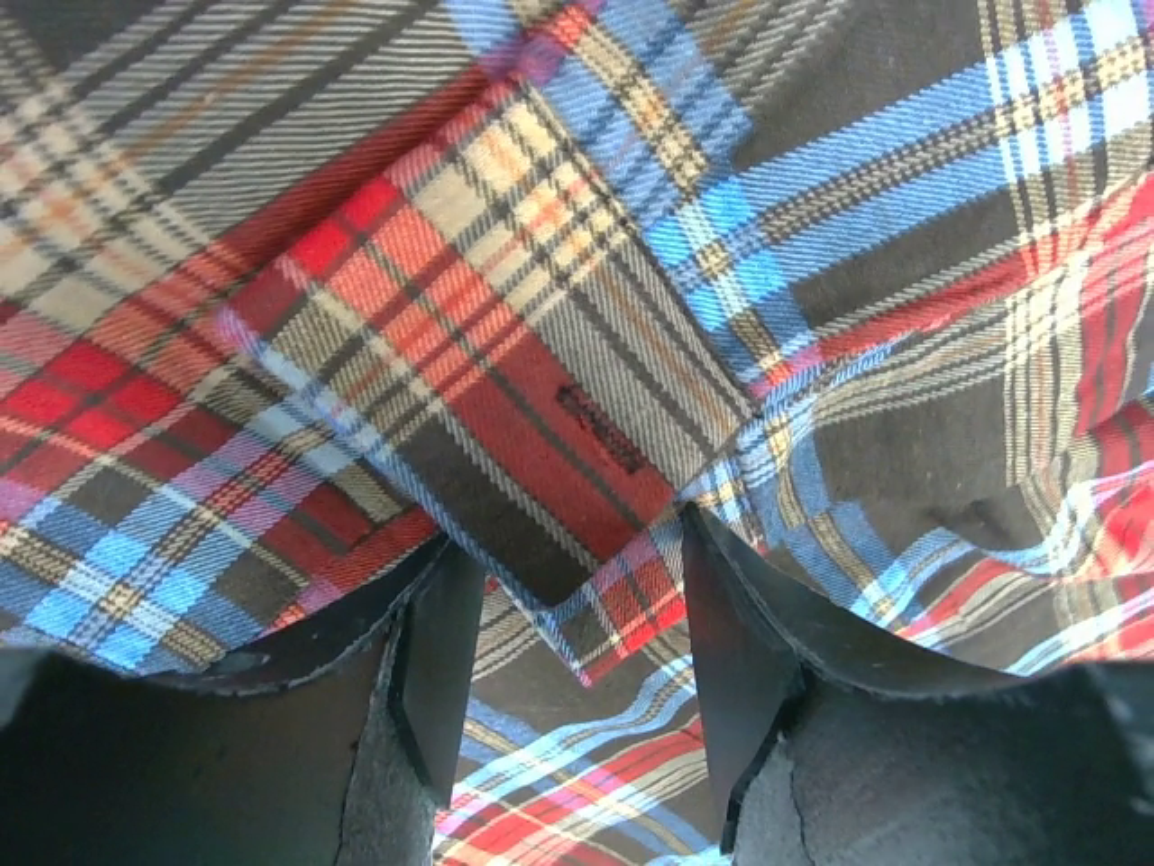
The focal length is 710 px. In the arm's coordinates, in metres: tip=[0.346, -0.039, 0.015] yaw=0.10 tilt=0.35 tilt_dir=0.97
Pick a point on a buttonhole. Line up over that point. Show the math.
Buttonhole: at (604, 433)
Going straight down, the gripper lands at: (579, 523)
Gap right in the image ≈ 0.002 m
Gap up in the image ≈ 0.030 m
Image right, in the arm's axes = (cos(yaw), sin(yaw)) = (cos(0.10), sin(0.10)) = (0.995, 0.100)
Image up, in the arm's axes = (-sin(yaw), cos(yaw)) = (-0.100, 0.995)
Move = gap right * image right + gap up * image up = 0.002 * (0.995, 0.100) + 0.030 * (-0.100, 0.995) = (-0.001, 0.030) m
Target = tip + move = (0.346, -0.039) + (-0.001, 0.030) = (0.345, -0.009) m
Distance to move = sqrt((-0.001)^2 + 0.030^2) = 0.030 m
Lined up before moving (within 0.02 m)? 0.030 >= 0.02, so no
